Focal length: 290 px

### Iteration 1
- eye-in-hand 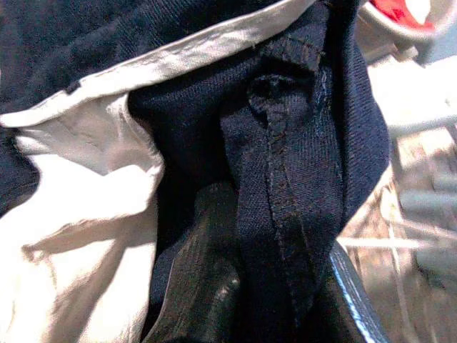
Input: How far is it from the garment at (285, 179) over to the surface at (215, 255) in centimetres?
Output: 2.1 centimeters

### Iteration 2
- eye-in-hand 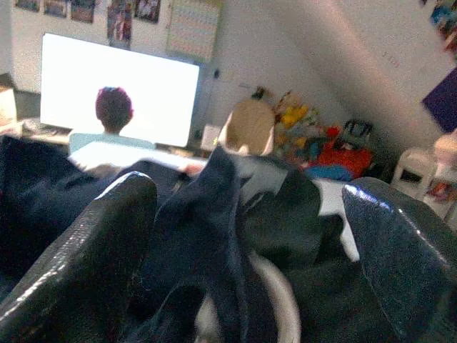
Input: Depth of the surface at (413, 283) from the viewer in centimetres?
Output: 6.7 centimeters
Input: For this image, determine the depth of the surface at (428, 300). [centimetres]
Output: 6.3 centimeters
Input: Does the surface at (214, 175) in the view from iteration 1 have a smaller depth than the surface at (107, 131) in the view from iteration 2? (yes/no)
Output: yes
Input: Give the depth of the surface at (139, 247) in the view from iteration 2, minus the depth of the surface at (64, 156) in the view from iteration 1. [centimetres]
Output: -2.2 centimeters
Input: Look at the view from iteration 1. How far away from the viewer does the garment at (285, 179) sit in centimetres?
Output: 5.9 centimeters
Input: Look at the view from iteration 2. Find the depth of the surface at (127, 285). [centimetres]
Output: 7.7 centimeters
